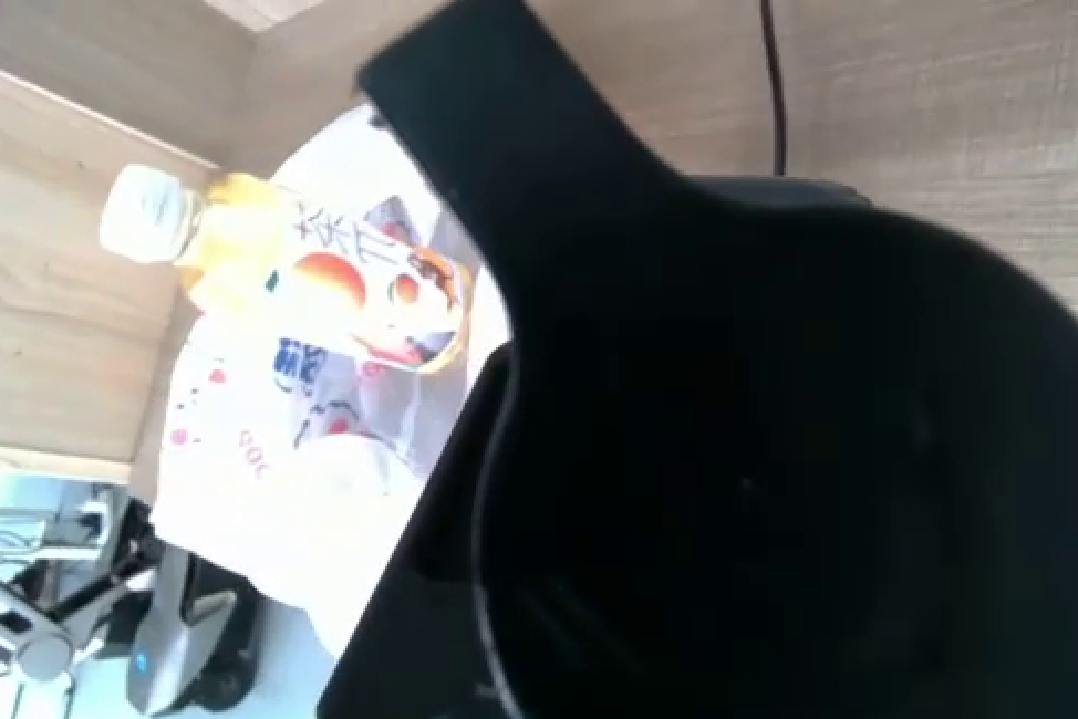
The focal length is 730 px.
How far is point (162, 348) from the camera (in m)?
0.710
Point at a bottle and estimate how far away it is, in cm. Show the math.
Position in the image: (293, 268)
Opposite edges: (266, 328), (308, 202)
Apparent size = sqrt((308 - 266)^2 + (328 - 202)^2) = 133 px
True size: about 6.4 cm
Depth = focal length * true size / apparent size = 730 * 6.4 / 133 = 35.1 cm
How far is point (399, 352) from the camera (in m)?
0.402
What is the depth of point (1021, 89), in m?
0.270
